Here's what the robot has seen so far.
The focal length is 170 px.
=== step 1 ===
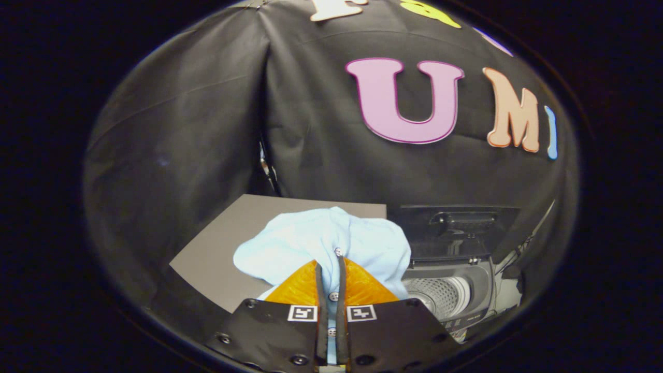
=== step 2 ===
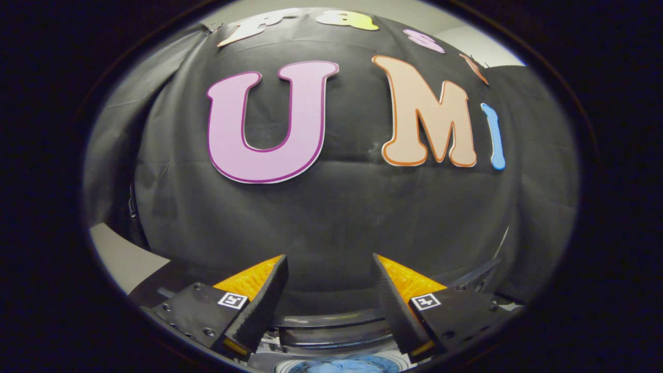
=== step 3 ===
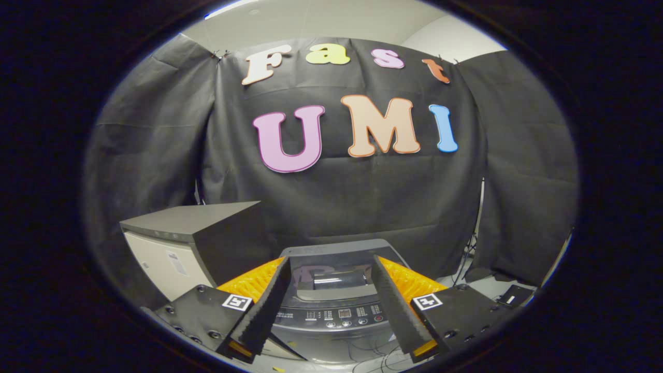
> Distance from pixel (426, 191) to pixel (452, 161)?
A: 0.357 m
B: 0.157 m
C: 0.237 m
C
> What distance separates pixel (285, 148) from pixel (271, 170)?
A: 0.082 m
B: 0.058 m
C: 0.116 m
C
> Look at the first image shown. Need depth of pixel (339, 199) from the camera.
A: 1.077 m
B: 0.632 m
B
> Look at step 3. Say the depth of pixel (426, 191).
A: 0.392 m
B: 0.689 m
B
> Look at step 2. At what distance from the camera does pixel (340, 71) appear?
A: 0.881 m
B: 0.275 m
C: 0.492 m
B
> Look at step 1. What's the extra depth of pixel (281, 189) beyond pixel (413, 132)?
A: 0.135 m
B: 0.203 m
B
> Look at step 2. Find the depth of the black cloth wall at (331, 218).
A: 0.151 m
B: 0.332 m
B
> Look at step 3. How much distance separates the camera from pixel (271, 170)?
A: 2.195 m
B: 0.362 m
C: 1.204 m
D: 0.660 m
D
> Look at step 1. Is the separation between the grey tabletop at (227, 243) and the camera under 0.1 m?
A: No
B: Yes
A
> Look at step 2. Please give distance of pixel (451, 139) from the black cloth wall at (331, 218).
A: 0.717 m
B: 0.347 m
B
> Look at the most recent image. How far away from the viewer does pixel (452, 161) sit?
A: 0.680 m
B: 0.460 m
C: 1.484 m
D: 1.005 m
A
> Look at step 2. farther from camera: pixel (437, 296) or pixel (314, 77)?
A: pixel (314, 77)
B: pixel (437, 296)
A
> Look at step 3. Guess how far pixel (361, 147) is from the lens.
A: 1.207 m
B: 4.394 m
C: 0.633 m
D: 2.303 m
C
